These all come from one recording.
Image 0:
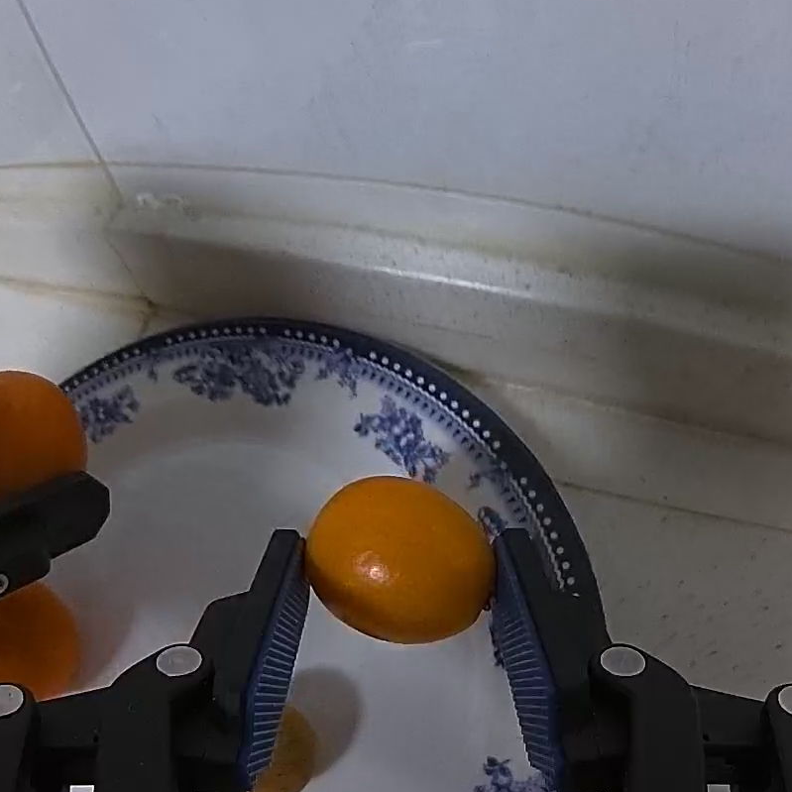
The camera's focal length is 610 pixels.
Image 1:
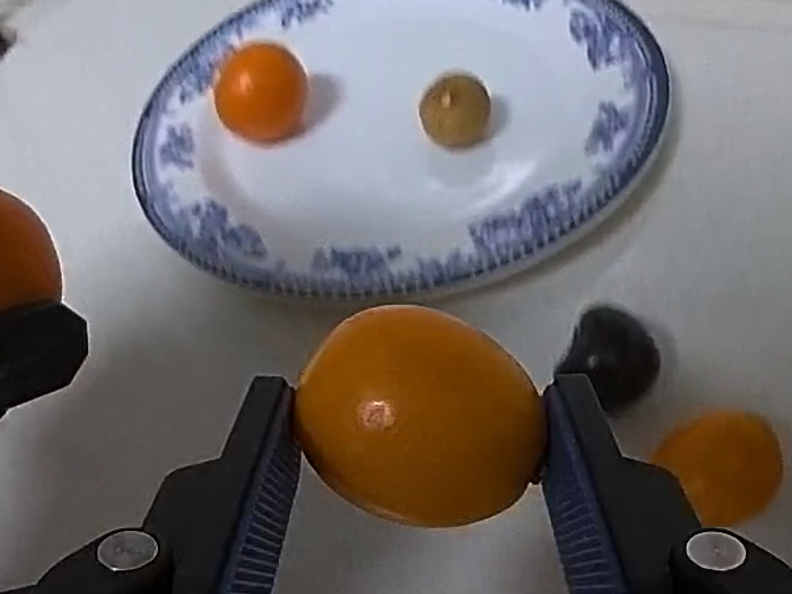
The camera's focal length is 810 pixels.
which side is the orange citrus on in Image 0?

left

